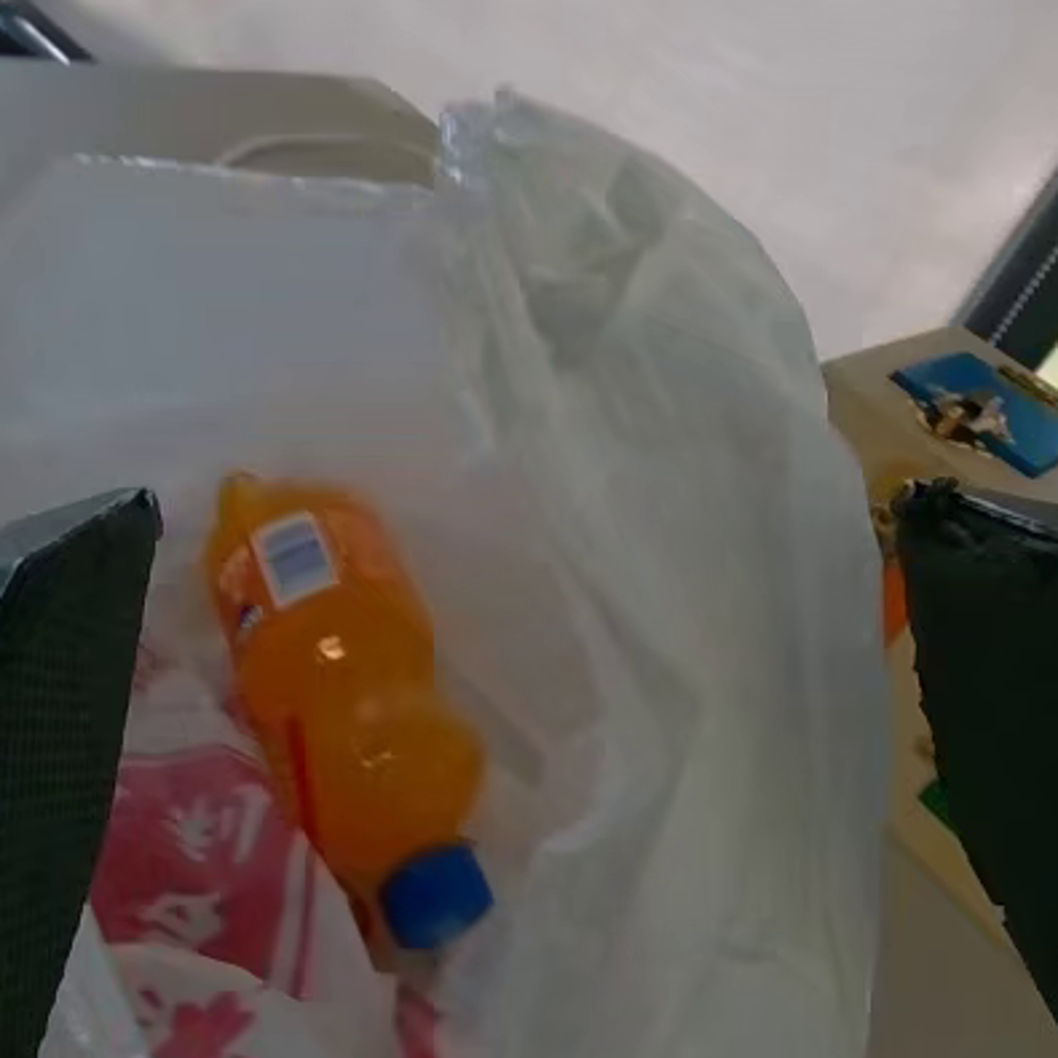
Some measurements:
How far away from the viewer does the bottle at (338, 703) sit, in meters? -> 0.259 m
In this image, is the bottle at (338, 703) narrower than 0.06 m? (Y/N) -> Y
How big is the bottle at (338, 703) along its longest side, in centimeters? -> 12.9 cm
